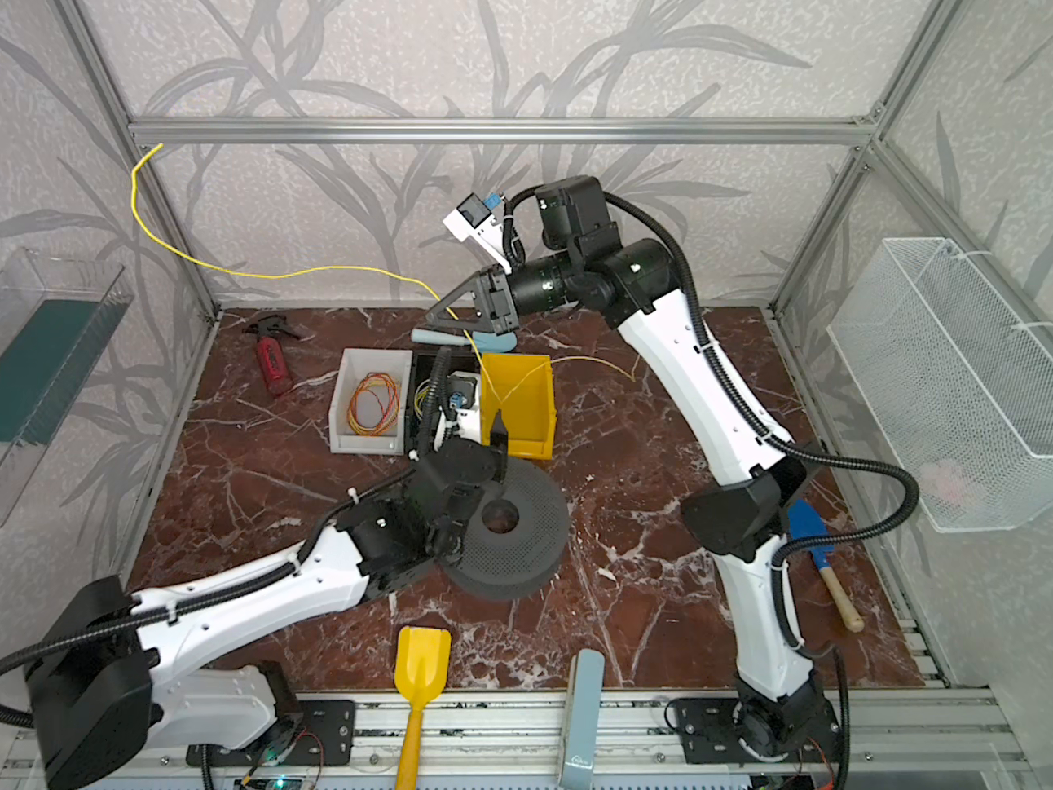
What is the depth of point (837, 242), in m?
1.110
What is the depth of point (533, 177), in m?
1.062
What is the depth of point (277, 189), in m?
1.070
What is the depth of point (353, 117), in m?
0.973
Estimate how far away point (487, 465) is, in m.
0.568
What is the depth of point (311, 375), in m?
1.121
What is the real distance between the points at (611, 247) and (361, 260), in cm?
68.2
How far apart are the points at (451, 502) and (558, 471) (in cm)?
47.2
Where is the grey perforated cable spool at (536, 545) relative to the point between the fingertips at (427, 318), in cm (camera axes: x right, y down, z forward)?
14.3, 30.9, 16.6
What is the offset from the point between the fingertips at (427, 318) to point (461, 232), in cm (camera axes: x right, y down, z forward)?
3.9, -8.9, -4.0
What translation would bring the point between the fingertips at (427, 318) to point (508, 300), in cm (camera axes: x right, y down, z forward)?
8.8, -1.4, -6.1
